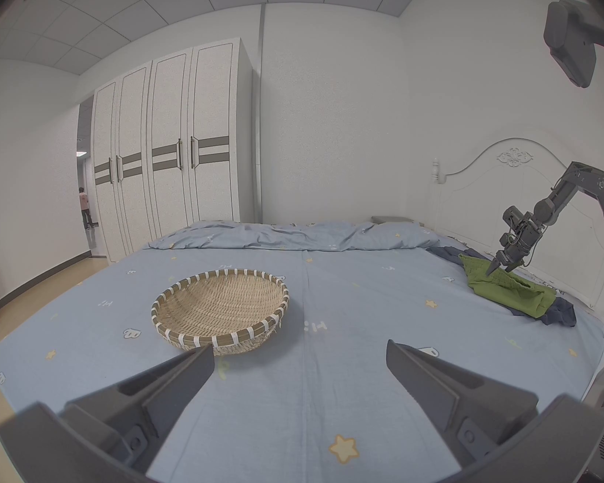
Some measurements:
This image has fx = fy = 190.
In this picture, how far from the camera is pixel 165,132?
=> 1.175 metres
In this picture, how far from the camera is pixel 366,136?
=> 1.726 metres
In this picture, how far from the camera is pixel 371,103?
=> 1.628 metres
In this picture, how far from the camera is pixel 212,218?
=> 1.391 metres
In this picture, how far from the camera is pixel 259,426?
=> 0.178 metres
